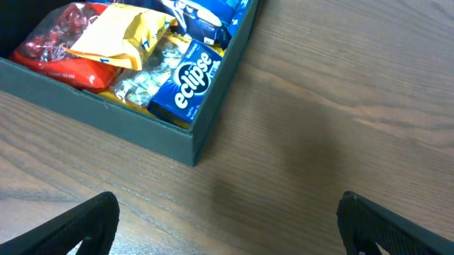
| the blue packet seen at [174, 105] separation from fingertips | 9.7 cm. |
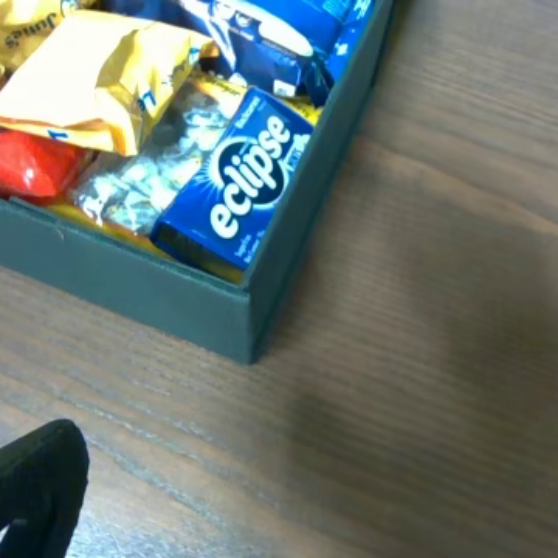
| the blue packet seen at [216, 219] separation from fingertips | 10.1 cm. |
